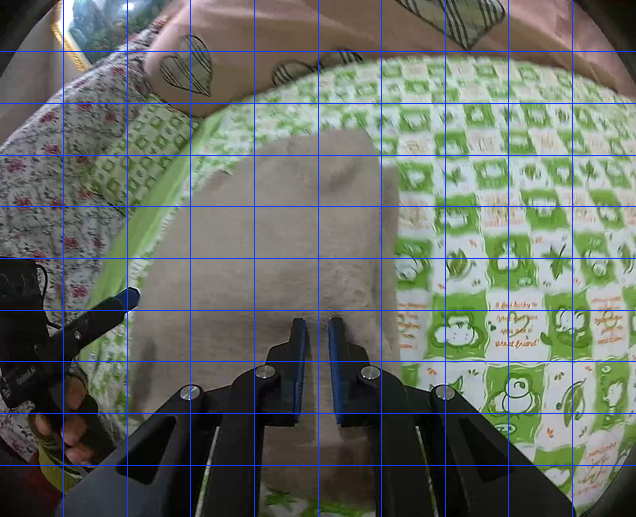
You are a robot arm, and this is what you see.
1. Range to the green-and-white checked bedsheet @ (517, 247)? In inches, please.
5.1
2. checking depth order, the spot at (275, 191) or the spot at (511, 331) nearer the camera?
spot at (511, 331)
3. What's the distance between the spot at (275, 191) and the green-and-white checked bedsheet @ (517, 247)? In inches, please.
7.4
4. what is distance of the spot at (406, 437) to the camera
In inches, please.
1.9
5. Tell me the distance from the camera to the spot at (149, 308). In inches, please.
6.4
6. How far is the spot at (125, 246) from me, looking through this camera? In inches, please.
16.5
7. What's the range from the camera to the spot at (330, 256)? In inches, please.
5.3
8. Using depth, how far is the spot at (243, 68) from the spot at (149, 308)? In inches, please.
20.5
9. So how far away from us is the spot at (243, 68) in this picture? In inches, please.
15.6
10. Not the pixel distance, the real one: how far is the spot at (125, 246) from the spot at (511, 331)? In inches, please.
24.5
